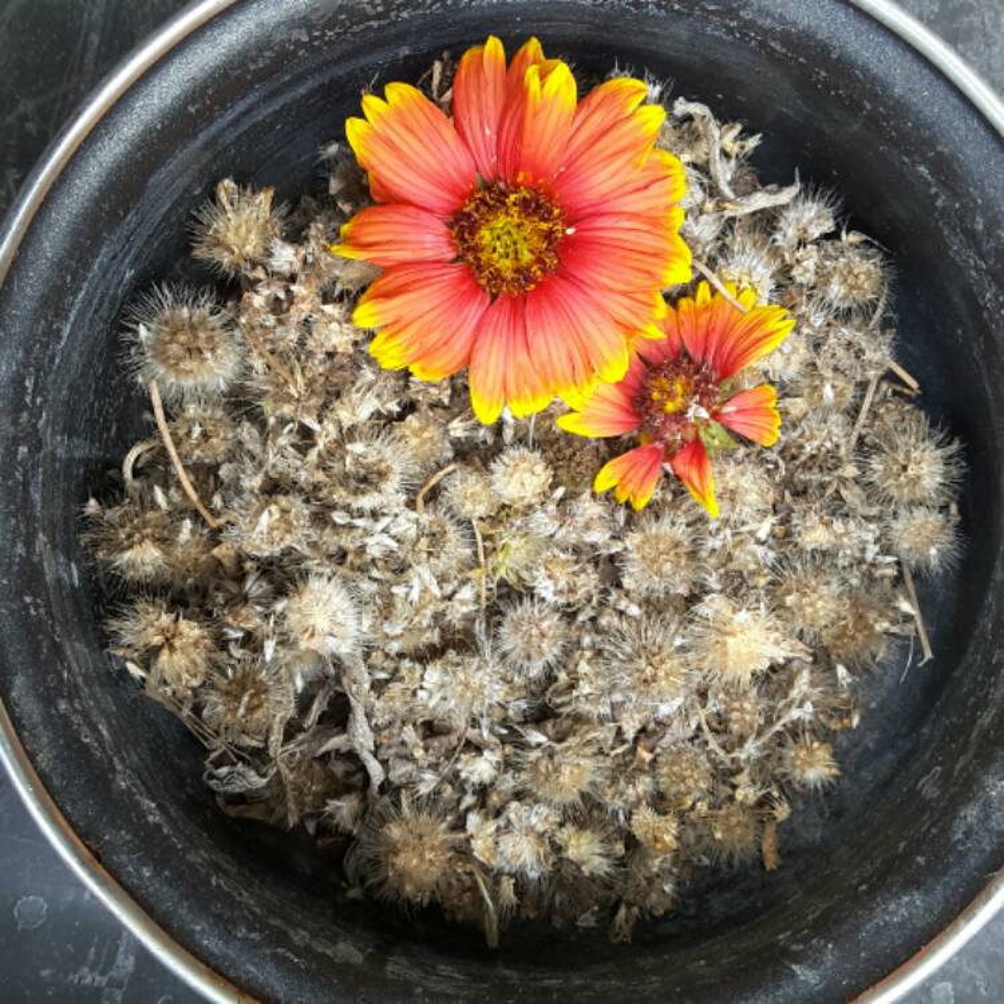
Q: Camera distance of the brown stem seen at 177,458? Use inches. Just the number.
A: 13
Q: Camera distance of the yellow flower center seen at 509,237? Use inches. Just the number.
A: 12
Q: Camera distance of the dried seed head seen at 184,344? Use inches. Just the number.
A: 13
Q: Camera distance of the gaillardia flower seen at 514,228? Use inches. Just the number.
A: 12
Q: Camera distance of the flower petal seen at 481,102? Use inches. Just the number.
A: 12
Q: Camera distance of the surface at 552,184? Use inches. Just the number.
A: 12
